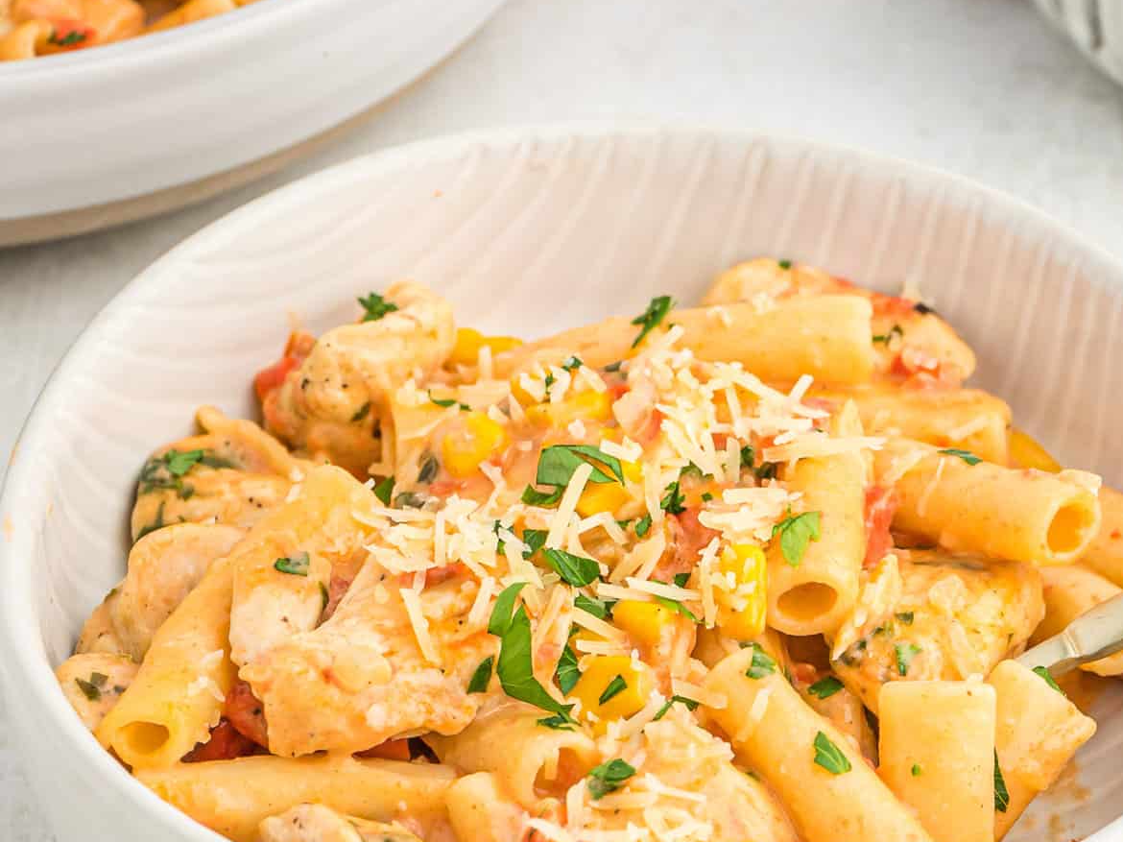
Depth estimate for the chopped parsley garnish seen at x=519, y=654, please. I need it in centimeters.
Close to 43.3 centimetres.
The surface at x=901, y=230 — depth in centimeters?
Maybe 52.2 centimetres.
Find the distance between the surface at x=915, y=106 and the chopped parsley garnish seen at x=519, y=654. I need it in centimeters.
The distance is about 21.2 centimetres.
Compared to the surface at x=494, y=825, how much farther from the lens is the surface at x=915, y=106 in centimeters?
19.3 centimetres more distance.
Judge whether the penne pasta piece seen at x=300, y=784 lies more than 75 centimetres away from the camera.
No
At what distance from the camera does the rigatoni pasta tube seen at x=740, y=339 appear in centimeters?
About 49.4 centimetres.
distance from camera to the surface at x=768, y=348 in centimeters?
The surface at x=768, y=348 sits about 49.1 centimetres away.
